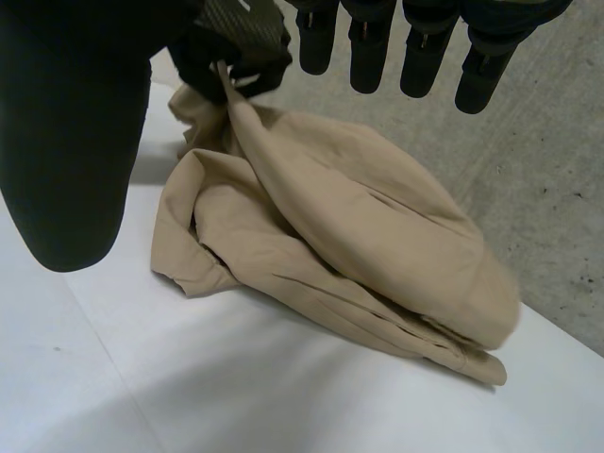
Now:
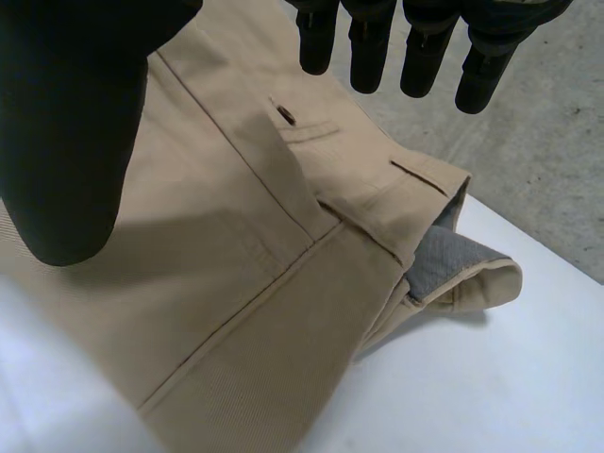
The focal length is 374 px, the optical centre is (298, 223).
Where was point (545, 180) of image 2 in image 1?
[522, 247]
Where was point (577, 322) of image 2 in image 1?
[558, 378]
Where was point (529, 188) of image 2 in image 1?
[510, 254]
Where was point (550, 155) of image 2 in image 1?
[525, 226]
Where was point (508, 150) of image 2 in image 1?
[489, 221]
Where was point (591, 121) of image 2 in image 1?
[556, 199]
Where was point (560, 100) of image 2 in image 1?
[529, 181]
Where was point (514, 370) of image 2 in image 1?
[510, 425]
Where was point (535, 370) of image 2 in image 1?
[526, 424]
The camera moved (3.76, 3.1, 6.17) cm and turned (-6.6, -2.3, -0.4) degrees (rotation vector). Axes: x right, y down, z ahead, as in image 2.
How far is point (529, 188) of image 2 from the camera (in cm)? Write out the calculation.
Same point in image 1: (510, 254)
Lens distortion: small
With the camera's turn undone = (510, 254) rotated by (6.6, 2.3, 0.4) degrees = (530, 213)
Disparity in y = 213 - 188 = 25 px
Pixels from centre = 213 - 223 = -10 px
Depth = (focal length × move down - pixels from centre × move ahead) / disparity = (374 × 3.1 - (-10) × 6.17) / 25 = (1159.4 - (-61.7)) / 25 = 1221.1 / 25 = 48.8 cm
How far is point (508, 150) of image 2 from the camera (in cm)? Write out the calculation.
Same point in image 1: (489, 221)
Lens distortion: small
With the camera's turn undone = (489, 221) rotated by (6.6, 2.3, 0.4) degrees = (510, 179)
Disparity in y = 179 - 150 = 29 px
Pixels from centre = 179 - 223 = -44 px
Depth = (focal length × move down - pixels from centre × move ahead) / disparity = (374 × 3.1 - (-44) × 6.17) / 29 = (1159.4 - (-271.48)) / 29 = 1430.88 / 29 = 49.3 cm
